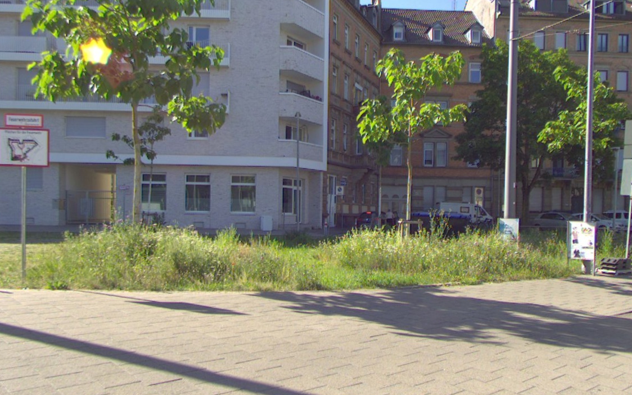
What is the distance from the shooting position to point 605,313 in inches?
326

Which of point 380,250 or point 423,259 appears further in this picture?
point 380,250

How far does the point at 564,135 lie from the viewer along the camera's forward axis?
20657 millimetres

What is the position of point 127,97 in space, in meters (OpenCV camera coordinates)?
(-3.27, -1.66, 9.67)

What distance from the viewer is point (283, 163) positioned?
34.1m

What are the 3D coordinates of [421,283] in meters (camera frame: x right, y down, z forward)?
(1.89, 1.49, 9.99)

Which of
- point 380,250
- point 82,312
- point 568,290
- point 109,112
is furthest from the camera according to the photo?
point 109,112

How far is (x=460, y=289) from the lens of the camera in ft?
31.8

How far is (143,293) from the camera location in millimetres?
8087

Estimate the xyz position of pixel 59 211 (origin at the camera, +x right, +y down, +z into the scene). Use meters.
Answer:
(-15.85, 0.81, 34.17)

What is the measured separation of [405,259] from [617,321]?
487 centimetres

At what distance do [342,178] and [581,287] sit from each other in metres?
30.6

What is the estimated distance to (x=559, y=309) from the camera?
8266 mm

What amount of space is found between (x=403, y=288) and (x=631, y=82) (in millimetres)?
51379

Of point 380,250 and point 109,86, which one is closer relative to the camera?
point 109,86

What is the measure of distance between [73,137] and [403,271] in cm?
2791

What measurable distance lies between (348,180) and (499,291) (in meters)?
32.9

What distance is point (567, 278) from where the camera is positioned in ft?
39.4

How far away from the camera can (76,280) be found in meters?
9.06

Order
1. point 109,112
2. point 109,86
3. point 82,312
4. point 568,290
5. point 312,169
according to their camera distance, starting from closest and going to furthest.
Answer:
point 82,312 < point 109,86 < point 568,290 < point 109,112 < point 312,169

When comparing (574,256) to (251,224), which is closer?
(574,256)

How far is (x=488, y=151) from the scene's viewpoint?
3380 centimetres

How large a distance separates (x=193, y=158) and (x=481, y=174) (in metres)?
27.8
